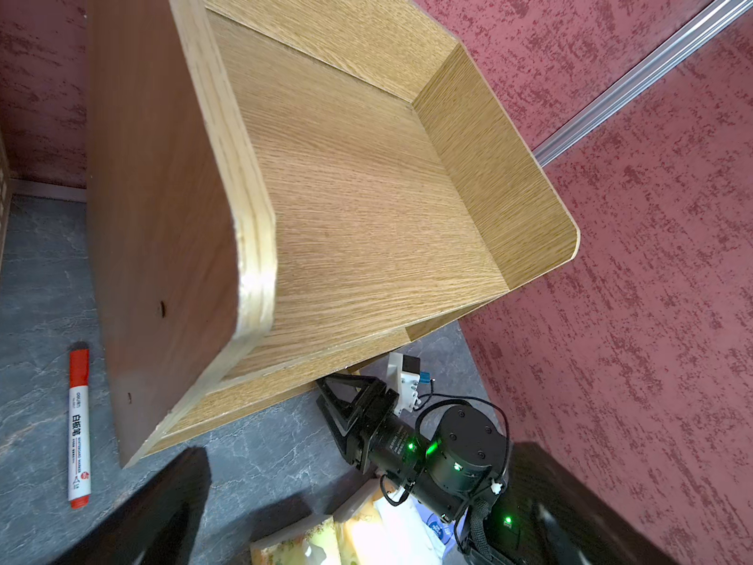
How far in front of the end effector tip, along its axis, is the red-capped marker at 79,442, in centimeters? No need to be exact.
about 15cm
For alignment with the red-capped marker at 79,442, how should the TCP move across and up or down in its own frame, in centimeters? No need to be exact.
left 28cm, down 19cm
